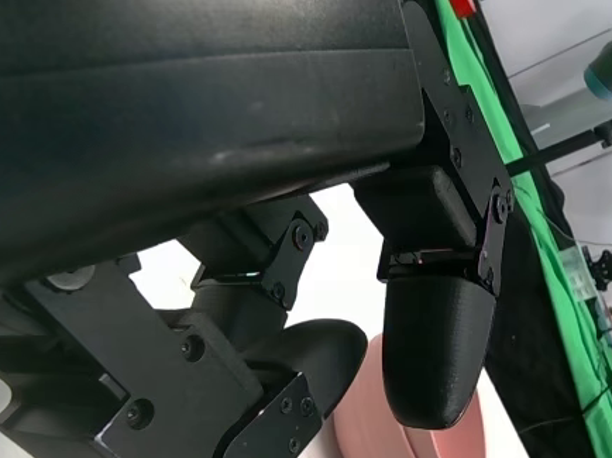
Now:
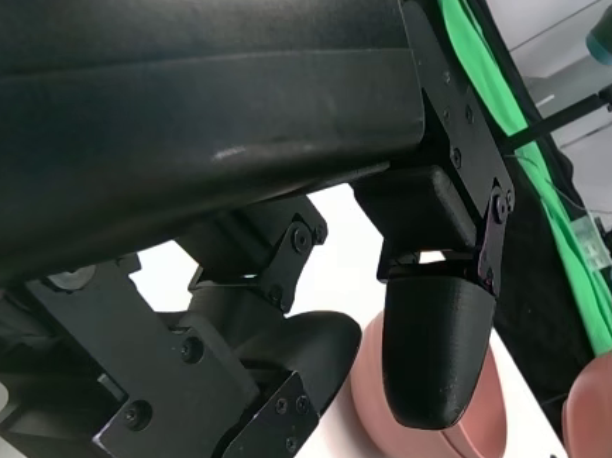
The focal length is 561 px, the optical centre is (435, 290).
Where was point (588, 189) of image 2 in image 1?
[578, 219]
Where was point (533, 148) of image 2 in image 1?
[527, 178]
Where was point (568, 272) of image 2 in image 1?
[554, 301]
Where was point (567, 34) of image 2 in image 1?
[566, 66]
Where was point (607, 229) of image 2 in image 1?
[594, 259]
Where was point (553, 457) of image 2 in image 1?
out of view
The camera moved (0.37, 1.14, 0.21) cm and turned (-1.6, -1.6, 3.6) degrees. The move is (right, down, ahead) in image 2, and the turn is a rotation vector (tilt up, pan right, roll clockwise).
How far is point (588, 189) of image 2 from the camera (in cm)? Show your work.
Match in image 1: (578, 219)
Lens distortion: small
Corrected for the turn = (578, 219) rotated by (1.6, 1.6, -3.6) degrees = (590, 193)
Shift in y = 193 − 189 = 4 px, too small to triangulate
Estimated depth ≈ 220.7 cm
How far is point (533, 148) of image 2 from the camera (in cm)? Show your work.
Match in image 1: (527, 178)
Lens distortion: small
Corrected for the turn = (527, 178) rotated by (1.6, 1.6, -3.6) degrees = (536, 155)
Shift in y = 155 − 148 = 7 px, too small to triangulate
Estimated depth ≈ 114.0 cm
